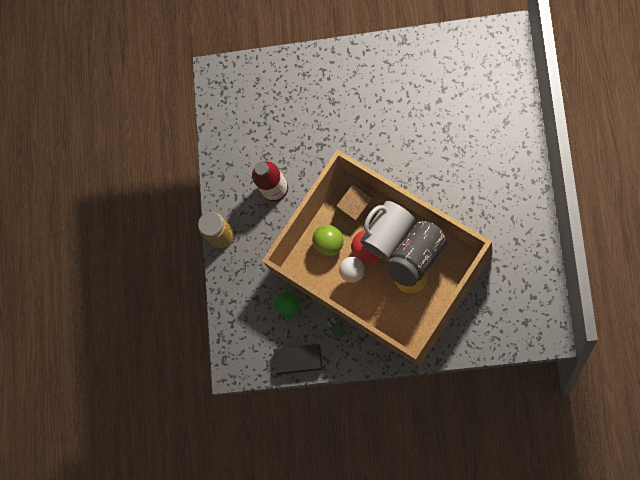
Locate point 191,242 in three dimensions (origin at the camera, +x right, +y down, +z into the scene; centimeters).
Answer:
(-37.7, 0.7, 338.1)

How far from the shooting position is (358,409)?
3190 millimetres

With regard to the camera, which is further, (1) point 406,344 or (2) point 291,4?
(2) point 291,4

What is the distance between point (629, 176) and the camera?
3232 millimetres

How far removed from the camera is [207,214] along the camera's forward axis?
257.4cm

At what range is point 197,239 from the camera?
3.381m

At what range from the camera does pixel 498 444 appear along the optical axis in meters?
3.111

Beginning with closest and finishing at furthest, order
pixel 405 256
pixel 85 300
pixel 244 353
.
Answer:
pixel 405 256
pixel 244 353
pixel 85 300

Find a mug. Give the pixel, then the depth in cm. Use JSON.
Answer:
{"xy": [386, 229], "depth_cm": 246.6}

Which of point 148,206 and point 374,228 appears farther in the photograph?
point 148,206

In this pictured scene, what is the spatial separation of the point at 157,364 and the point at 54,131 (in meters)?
0.805

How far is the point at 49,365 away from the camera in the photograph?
11.012ft

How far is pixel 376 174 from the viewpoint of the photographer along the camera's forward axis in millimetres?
2530

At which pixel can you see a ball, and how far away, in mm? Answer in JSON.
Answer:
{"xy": [351, 269], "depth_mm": 2516}

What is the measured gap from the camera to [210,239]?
8.479 ft

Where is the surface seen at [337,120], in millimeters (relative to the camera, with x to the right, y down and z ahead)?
(41, -280, 2702)

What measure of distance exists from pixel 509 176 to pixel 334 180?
396mm

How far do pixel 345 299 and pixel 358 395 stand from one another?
26.65 inches

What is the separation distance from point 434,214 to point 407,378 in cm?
81.0
